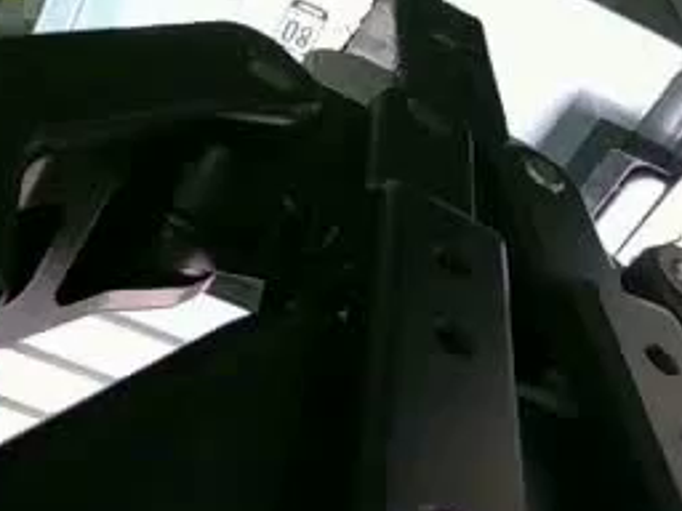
Which of the surface at (595, 3) and the surface at (38, 115) is at the greater distance from the camera? Answer in JSON.
Answer: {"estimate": "surface at (595, 3)"}
Which of the surface at (283, 25) and the surface at (358, 200) is at the greater distance from the camera? Answer in JSON.
Answer: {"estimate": "surface at (283, 25)"}
please estimate depth for the surface at (366, 323)
Answer in mm. Roughly is fine. Answer in JSON.
Answer: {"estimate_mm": 87}
What distance separates the surface at (14, 110) from the camera (mm)? Roughly is fine. Answer in JSON.
Answer: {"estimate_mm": 93}
Tell me the distance from the viewpoint to the surface at (310, 371). Answer in mm. Roughly is fine. Answer in JSON.
Answer: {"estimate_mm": 88}
